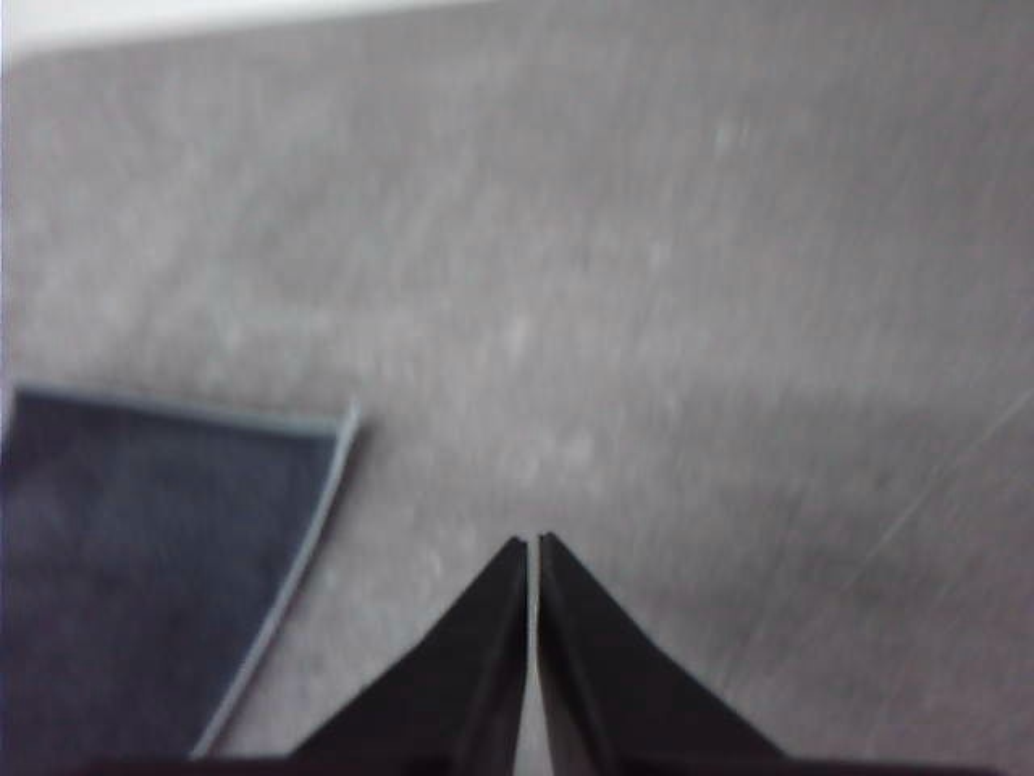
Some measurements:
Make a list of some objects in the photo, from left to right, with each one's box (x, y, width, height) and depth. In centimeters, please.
dark gray cloth: [2, 390, 345, 386], 38.1 cm
dark gray cloth: [3, 0, 1031, 773], 35.6 cm

